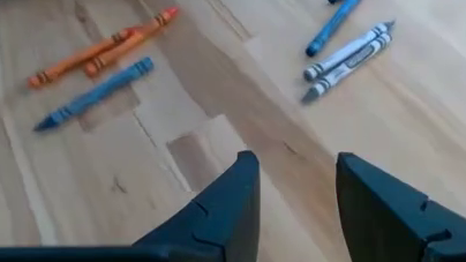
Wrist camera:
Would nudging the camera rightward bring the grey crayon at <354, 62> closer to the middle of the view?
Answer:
yes
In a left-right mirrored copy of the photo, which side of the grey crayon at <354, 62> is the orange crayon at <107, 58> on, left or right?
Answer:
right
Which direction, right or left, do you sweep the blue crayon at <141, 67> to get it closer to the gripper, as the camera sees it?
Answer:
right
